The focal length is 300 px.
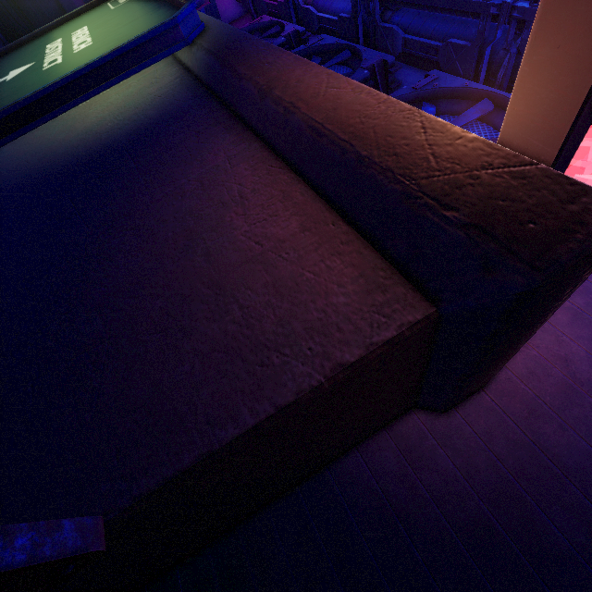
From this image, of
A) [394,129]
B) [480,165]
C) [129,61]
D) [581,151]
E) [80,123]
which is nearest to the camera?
[480,165]

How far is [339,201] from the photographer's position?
2.66 meters

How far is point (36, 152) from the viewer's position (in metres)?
5.73

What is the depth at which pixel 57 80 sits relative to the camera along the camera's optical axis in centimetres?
493

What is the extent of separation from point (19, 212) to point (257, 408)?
5.12 m

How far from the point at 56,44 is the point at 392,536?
499 inches

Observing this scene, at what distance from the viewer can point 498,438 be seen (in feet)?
13.0

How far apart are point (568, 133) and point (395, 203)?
111 cm

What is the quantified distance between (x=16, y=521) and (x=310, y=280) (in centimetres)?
261

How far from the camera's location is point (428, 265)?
2000mm

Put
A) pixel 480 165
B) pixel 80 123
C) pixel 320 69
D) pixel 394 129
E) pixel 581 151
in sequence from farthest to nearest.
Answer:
pixel 80 123, pixel 320 69, pixel 581 151, pixel 394 129, pixel 480 165

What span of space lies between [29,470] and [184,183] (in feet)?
10.2

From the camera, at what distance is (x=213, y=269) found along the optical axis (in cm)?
274

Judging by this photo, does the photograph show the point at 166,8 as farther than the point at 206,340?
Yes

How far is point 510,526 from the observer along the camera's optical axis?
137 inches

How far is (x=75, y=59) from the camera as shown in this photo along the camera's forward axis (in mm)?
6070

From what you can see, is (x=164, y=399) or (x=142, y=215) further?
(x=142, y=215)

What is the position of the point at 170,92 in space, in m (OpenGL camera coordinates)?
(-2.33, 3.79, -5.50)

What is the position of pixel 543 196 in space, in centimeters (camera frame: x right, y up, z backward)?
(148, 59, -177)

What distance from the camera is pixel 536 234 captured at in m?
1.65

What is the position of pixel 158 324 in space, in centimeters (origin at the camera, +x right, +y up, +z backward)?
(-119, -24, -257)

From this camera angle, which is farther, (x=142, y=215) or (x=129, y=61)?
(x=129, y=61)

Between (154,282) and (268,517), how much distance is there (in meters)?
3.64
